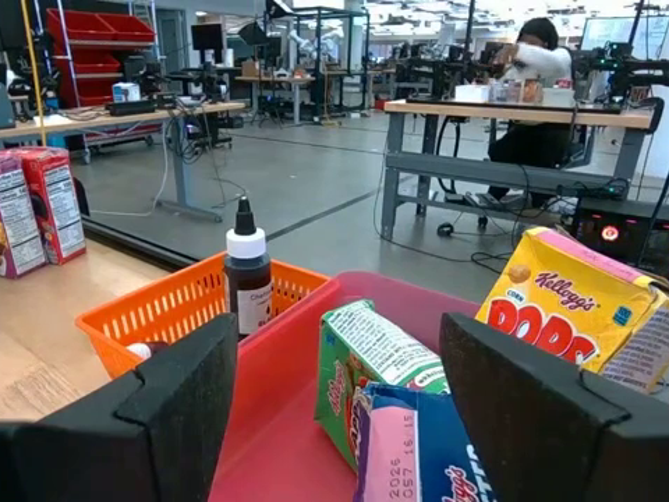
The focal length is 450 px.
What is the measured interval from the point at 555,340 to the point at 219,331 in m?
0.18

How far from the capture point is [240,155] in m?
4.93

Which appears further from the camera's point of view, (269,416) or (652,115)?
(652,115)

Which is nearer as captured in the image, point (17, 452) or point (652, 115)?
point (17, 452)

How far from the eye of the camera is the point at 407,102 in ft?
8.24

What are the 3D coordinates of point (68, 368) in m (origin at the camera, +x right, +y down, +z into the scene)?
(-0.198, 0.088, 0.316)

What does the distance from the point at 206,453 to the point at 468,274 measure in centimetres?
249.7

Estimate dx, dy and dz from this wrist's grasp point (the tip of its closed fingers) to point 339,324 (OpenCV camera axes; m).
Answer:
(0.002, 0.020, 0.131)

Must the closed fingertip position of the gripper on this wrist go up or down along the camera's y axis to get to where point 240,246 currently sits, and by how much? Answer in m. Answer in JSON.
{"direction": "up", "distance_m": 0.023}

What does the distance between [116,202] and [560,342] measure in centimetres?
365.3

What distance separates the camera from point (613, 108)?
2273 millimetres

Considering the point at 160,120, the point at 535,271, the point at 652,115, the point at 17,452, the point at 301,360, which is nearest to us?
the point at 17,452

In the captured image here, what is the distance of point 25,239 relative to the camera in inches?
17.02

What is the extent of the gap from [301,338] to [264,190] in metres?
3.57

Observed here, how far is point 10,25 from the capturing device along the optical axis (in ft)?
12.88

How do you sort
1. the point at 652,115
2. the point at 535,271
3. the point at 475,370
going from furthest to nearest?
the point at 652,115, the point at 535,271, the point at 475,370

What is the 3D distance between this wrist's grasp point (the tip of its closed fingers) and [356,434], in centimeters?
14.9

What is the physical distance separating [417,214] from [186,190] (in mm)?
1675

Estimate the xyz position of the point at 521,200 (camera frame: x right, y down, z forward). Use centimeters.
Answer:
(113.3, -30.9, 285.9)

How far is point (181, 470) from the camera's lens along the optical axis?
6.8 centimetres

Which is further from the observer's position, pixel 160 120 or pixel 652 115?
pixel 160 120

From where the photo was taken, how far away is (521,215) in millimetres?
2673

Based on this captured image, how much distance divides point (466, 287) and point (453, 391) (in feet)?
7.55

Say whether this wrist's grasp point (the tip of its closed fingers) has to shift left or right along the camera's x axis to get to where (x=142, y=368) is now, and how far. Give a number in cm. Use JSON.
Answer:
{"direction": "left", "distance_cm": 3.2}

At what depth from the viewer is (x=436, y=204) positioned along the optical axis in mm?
2891

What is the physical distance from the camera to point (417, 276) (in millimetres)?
2405

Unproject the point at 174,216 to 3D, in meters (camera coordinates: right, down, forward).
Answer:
(-1.149, -0.244, 3.142)
